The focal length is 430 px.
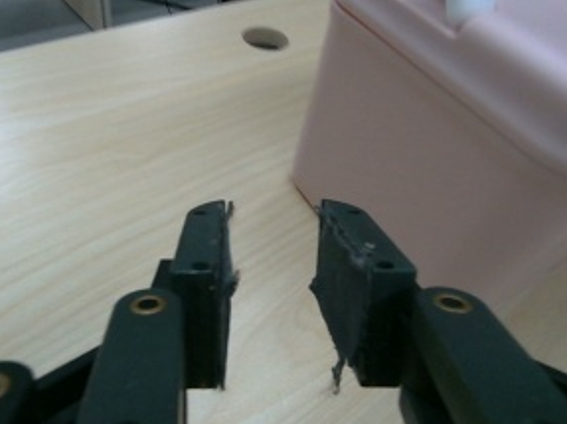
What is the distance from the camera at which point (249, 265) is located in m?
0.258

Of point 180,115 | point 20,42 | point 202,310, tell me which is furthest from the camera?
point 20,42

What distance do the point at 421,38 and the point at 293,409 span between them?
0.179m

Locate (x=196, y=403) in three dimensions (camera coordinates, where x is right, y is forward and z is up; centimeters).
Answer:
(-4.2, 20.1, -9.1)

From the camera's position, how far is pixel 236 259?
0.847 feet

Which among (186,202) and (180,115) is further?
(180,115)

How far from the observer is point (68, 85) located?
34.0 centimetres

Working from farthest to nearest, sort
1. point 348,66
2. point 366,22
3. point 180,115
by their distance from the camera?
point 180,115 → point 348,66 → point 366,22

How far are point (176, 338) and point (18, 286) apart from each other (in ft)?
0.654

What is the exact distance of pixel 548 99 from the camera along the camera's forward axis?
157mm

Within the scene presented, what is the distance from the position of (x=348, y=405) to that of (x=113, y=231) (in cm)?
16.3

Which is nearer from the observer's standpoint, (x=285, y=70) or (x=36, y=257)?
(x=36, y=257)

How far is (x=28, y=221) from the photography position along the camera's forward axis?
0.244 meters

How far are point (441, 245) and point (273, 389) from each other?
0.360 ft

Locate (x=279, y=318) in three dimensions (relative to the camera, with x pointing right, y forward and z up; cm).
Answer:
(-0.3, 24.0, -5.9)

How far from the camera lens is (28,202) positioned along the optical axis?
25.4 cm

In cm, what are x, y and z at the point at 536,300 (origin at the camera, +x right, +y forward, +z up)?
(15.9, 28.9, -5.6)

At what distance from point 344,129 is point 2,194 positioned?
0.707 feet

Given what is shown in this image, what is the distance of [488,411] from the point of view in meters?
0.052

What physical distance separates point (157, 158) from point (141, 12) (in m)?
1.633

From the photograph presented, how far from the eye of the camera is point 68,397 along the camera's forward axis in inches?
2.50

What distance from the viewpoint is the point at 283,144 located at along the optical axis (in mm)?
341

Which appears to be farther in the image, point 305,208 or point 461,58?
point 305,208
